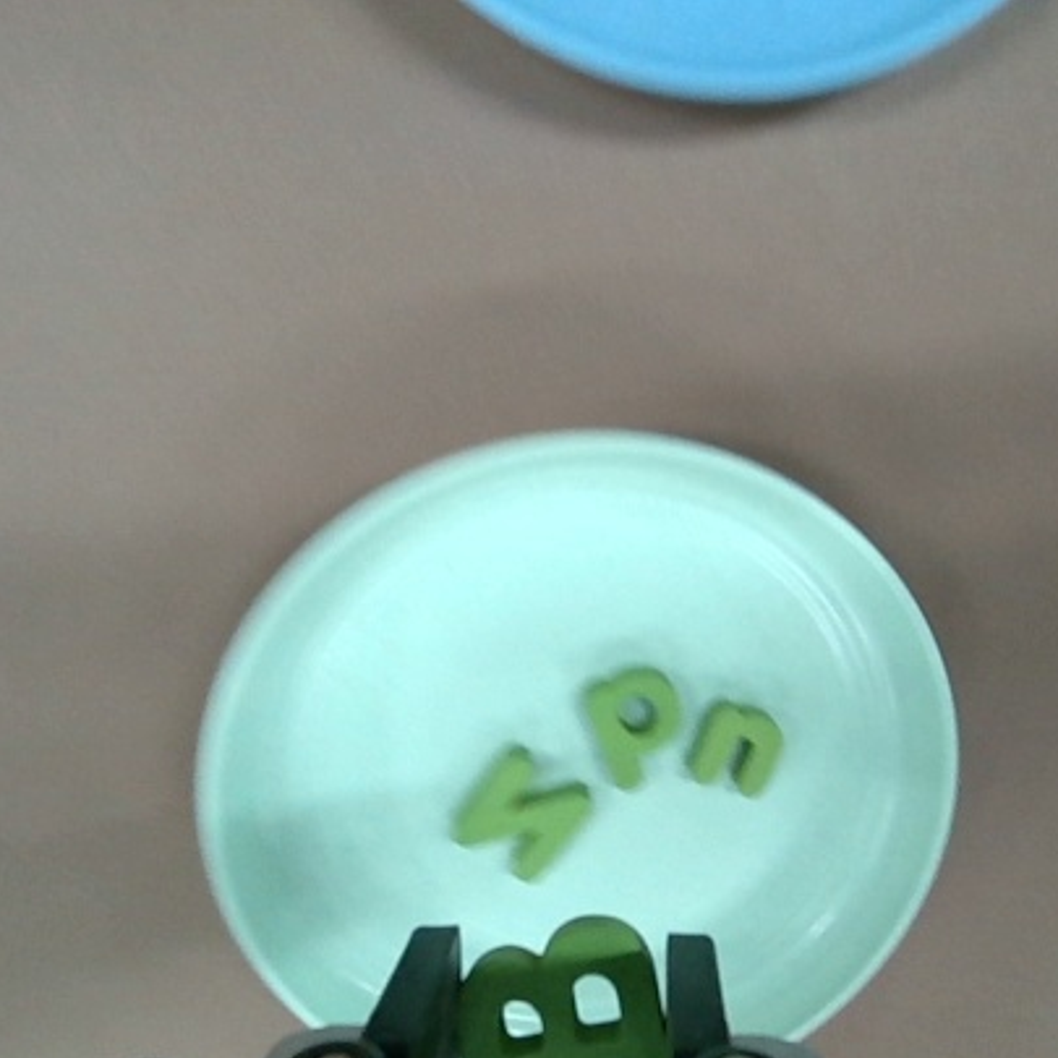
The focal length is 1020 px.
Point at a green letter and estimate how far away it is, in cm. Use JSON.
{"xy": [630, 709], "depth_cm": 28.1}
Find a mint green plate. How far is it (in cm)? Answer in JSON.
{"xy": [440, 625], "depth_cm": 26.6}
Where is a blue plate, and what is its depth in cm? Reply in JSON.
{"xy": [683, 48], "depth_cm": 21.8}
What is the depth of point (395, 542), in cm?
24.8
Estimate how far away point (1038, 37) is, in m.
0.243
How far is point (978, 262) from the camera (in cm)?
25.9
